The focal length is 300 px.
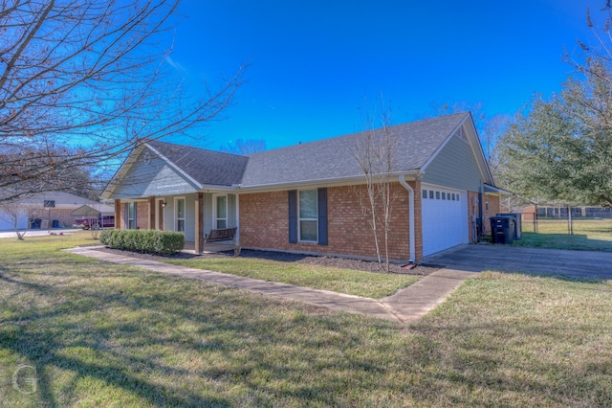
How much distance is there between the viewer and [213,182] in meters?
11.7

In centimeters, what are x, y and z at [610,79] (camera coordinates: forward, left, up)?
(355, -359, 147)

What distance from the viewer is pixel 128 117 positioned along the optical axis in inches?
143

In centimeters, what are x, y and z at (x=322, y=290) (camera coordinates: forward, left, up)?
(614, -34, -176)

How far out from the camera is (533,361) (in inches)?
127

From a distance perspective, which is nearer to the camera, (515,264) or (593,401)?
(593,401)

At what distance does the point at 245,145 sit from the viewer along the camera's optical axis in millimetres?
32938

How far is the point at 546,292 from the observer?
5.72 meters

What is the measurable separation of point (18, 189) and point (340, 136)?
12.1 meters

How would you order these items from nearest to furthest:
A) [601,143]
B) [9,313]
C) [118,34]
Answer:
[118,34] → [9,313] → [601,143]

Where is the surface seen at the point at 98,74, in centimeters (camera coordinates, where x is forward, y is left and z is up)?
(332, 228, 143)

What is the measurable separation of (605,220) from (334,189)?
33.4 m

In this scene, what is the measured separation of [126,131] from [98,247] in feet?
44.3

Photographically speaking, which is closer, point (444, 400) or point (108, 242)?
point (444, 400)

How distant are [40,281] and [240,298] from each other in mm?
5365

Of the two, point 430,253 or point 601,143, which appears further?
point 601,143

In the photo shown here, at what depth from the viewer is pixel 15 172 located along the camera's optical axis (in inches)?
122

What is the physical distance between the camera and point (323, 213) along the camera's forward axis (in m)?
10.5

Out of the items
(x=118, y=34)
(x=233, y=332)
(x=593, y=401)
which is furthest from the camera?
(x=233, y=332)

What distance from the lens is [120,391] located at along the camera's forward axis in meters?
2.80

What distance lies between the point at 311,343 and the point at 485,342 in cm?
212

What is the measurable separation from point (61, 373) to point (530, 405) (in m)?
4.49

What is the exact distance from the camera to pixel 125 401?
2629 mm
